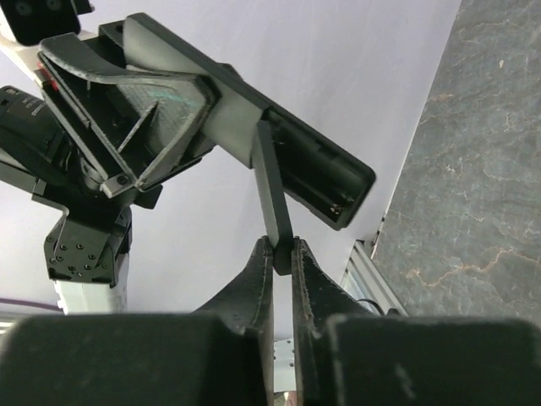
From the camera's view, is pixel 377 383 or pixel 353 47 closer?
pixel 377 383

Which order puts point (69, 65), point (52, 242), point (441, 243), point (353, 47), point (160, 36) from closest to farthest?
point (160, 36)
point (69, 65)
point (52, 242)
point (441, 243)
point (353, 47)

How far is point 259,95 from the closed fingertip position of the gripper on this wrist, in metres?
0.069

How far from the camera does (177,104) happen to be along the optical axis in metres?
0.181

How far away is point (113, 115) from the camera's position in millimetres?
220

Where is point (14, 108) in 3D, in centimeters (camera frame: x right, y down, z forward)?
(-18.7, -6.9, 27.6)

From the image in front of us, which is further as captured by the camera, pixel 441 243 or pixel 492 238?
pixel 441 243

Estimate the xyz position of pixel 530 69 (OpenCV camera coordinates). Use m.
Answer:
(0.302, -0.155, 0.406)

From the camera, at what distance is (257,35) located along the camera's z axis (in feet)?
2.031

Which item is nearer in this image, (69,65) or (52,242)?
(69,65)

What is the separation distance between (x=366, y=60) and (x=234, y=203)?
0.364 m

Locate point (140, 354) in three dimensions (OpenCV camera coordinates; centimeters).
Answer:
(-1.1, 1.3, 3.2)

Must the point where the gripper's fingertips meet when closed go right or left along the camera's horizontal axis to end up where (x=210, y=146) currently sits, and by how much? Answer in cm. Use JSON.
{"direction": "left", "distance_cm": 4.4}

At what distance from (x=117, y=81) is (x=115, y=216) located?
15.8cm

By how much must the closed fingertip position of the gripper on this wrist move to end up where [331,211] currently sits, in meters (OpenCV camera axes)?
(0.021, -0.014, 0.010)

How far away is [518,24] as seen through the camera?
43.5cm

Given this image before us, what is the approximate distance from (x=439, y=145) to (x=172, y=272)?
56.3cm

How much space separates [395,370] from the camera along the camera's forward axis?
30mm

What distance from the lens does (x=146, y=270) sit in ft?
2.493

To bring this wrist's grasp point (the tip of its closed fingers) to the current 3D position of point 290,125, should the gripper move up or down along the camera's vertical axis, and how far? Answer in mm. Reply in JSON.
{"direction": "up", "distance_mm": 51}

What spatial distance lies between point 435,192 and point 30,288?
0.781 metres

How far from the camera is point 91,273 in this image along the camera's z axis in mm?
336

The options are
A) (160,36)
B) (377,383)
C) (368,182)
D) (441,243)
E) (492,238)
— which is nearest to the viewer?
(377,383)

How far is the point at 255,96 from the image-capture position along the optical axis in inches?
6.43

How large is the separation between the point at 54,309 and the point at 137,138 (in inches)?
28.29

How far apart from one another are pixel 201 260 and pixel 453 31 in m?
0.619

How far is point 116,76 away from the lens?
195 millimetres
